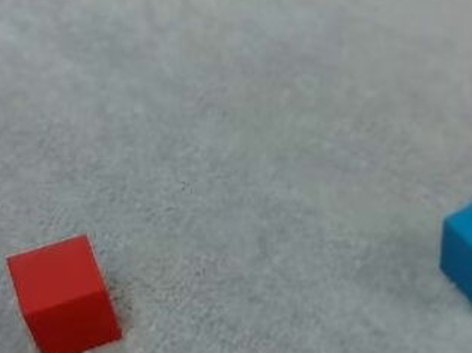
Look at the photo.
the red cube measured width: 4 cm.
